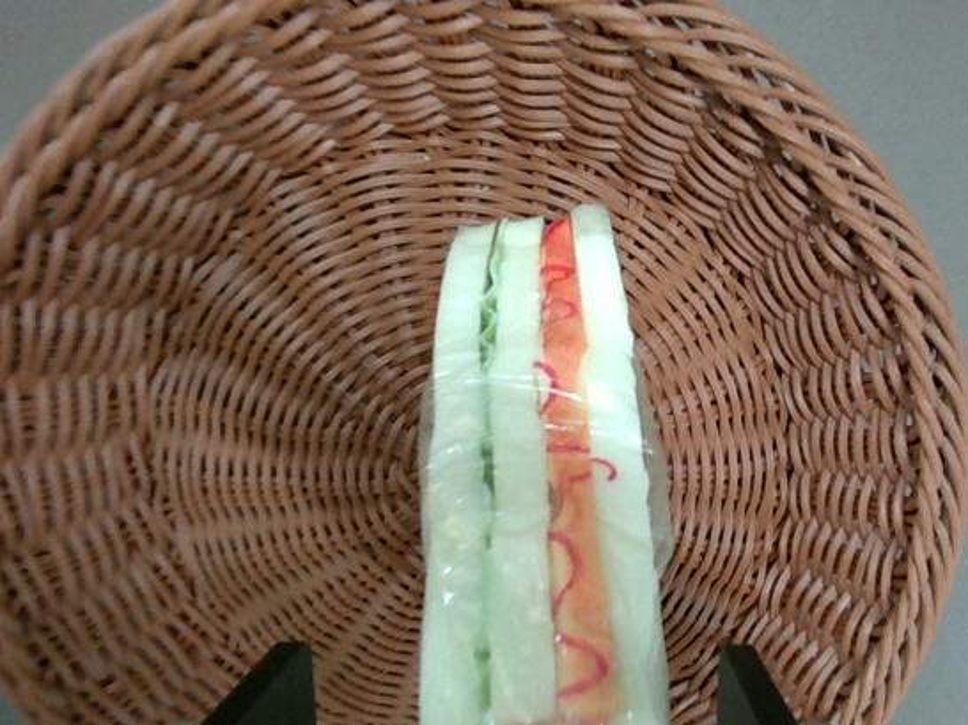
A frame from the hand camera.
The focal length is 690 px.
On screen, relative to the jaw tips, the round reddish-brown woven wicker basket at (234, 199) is higher.
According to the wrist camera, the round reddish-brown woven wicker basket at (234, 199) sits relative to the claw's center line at 5 inches up.
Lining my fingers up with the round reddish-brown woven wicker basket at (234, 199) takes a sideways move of 4 inches to the left.
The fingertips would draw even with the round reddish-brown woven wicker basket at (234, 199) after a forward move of 3 inches.
